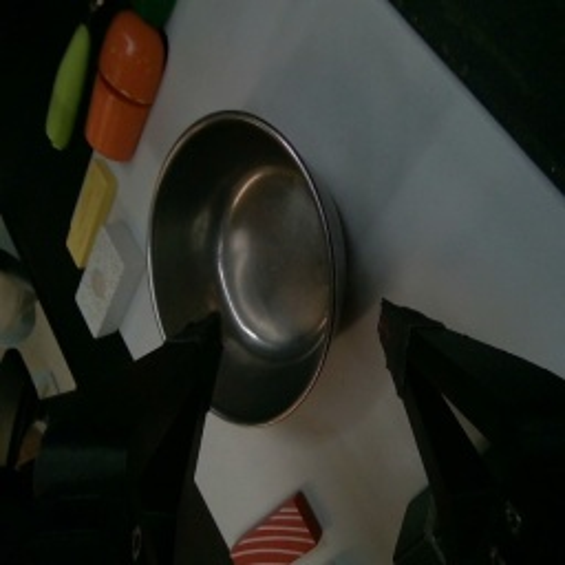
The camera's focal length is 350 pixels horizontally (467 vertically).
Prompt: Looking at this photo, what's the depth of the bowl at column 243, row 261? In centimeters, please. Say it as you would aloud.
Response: Twenty-one centimetres

